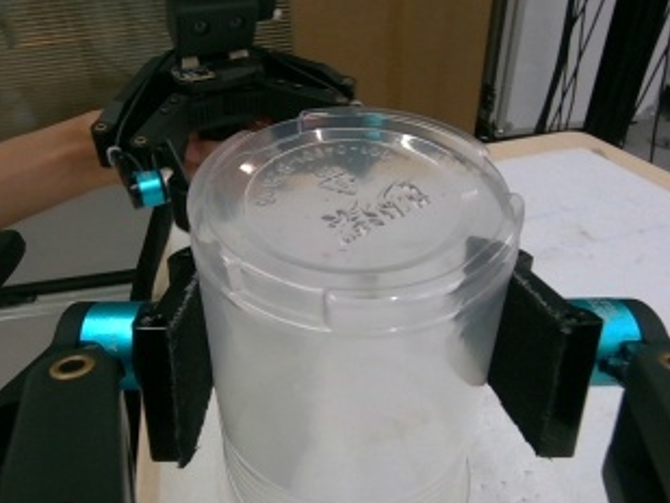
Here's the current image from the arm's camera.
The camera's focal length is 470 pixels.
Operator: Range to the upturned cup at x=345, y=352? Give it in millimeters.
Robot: About 68 mm from the camera.
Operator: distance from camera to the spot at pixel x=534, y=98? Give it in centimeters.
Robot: Roughly 205.4 cm from the viewpoint.
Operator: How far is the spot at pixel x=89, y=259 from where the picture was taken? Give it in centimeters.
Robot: It's about 145.2 cm away.
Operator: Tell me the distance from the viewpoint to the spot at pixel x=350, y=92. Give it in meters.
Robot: Roughly 0.253 m from the viewpoint.
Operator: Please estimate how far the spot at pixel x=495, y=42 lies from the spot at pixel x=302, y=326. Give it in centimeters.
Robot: About 217.6 cm apart.
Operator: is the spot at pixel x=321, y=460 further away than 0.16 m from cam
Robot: No
